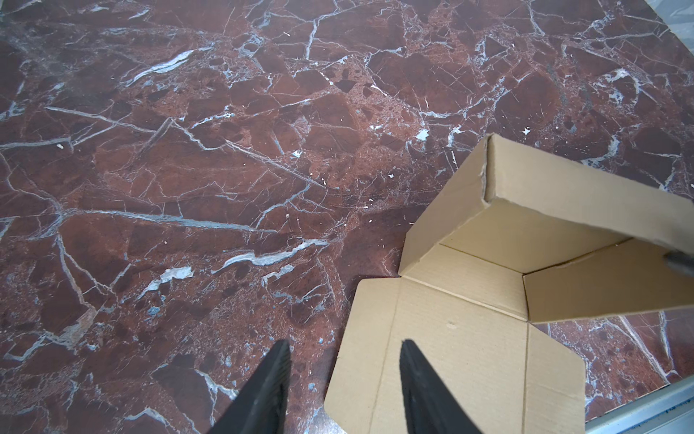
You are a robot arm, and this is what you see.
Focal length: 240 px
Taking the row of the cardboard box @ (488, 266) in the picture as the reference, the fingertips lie below it.
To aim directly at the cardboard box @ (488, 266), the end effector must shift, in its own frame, down.
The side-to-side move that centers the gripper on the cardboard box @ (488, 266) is 16.4cm to the right.
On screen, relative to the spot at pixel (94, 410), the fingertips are higher.
